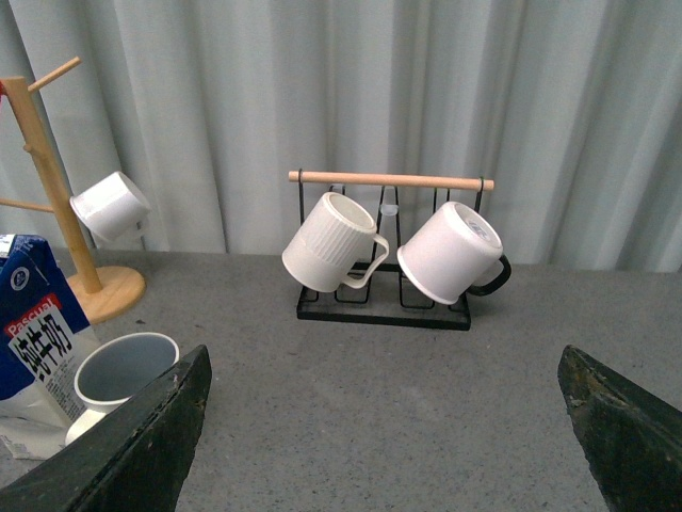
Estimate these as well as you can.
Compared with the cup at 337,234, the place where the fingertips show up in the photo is lower.
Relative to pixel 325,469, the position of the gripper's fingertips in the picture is higher.
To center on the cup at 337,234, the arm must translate left.
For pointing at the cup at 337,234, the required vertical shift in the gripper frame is down.
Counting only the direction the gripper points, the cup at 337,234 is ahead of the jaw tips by 34.8 centimetres.
